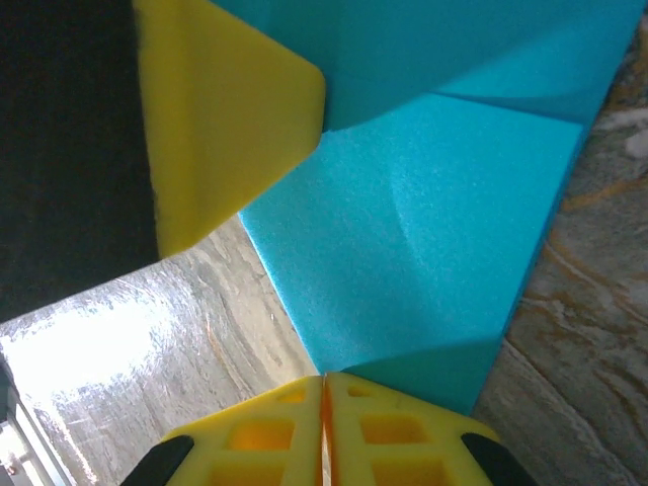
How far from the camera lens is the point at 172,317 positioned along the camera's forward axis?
127mm

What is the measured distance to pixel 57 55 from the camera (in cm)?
4.1

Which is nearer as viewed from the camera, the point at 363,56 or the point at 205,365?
the point at 363,56

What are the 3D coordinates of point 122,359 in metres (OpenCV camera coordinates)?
(-0.080, 0.046, 0.155)

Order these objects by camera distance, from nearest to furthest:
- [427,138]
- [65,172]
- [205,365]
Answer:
[65,172]
[427,138]
[205,365]

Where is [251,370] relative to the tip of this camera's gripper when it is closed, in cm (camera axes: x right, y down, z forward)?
(-2.2, 0.0, 1.6)

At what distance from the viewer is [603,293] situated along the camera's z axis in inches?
2.30

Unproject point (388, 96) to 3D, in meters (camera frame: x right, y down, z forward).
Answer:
(0.011, -0.026, 0.070)

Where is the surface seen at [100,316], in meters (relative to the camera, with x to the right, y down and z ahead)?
(-0.090, 0.029, 0.157)

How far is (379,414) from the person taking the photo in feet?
0.23

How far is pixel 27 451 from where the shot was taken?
0.27m

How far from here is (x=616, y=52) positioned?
0.05m

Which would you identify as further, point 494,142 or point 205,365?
point 205,365

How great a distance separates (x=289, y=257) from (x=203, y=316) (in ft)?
0.14

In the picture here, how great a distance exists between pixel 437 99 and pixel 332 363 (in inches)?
2.37

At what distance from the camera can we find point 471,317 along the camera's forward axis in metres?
0.07

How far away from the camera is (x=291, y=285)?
93 millimetres

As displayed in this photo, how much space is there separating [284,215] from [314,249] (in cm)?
1.1

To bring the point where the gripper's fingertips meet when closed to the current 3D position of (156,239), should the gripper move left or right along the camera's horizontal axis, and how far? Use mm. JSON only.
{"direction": "left", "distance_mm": 24}

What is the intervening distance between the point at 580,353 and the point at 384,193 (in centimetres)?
4.2

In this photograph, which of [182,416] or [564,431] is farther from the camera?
[182,416]

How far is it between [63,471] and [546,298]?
285mm

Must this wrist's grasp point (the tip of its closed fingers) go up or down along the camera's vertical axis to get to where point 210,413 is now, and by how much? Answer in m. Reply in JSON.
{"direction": "down", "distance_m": 0.019}

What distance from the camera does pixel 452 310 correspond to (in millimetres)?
72

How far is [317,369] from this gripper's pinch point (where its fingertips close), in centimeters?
0.6

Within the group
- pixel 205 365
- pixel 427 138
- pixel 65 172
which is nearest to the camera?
pixel 65 172
